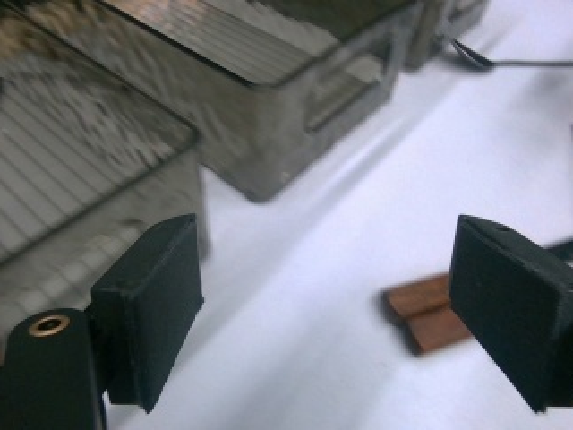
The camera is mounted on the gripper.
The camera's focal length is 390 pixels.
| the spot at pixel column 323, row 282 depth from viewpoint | 19.6 centimeters. |
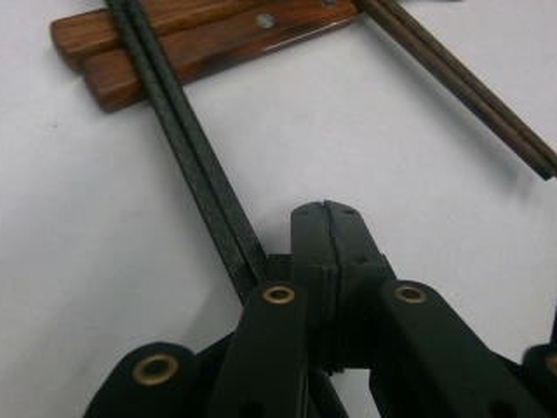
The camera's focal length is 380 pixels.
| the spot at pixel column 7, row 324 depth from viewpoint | 9.8 centimeters. |
